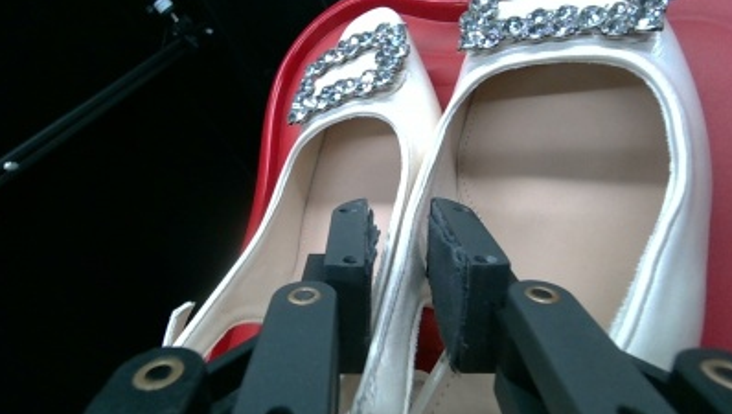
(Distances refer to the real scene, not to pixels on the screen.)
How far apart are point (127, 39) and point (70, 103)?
22.6 centimetres

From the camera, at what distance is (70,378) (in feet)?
3.479

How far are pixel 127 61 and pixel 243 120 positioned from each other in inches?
13.48

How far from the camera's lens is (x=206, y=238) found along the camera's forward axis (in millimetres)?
1308

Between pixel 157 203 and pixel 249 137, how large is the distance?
346 mm

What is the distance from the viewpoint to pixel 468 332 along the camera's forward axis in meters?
0.075

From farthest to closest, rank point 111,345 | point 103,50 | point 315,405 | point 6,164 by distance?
1. point 111,345
2. point 103,50
3. point 6,164
4. point 315,405

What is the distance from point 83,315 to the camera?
3.525 feet

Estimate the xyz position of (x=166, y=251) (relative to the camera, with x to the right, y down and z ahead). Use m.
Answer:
(-0.610, 0.135, 1.219)

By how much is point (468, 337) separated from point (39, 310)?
1281 mm

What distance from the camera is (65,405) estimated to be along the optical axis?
1055mm

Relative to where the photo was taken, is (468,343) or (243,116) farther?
(243,116)

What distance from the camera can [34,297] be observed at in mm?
997

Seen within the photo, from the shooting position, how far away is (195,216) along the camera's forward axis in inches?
50.13

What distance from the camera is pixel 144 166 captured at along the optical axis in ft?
3.776

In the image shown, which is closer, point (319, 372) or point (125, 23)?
point (319, 372)

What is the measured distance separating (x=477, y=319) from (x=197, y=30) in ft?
4.118

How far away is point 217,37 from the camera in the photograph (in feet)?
3.673

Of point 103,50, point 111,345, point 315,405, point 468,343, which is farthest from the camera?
point 111,345

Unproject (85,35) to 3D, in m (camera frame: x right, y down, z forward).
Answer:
(-0.703, -0.429, 1.001)

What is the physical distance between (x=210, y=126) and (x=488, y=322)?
4.403 feet

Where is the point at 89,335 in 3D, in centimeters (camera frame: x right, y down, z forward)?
(-75.7, 35.3, 108.4)

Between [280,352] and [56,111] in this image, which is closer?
[280,352]
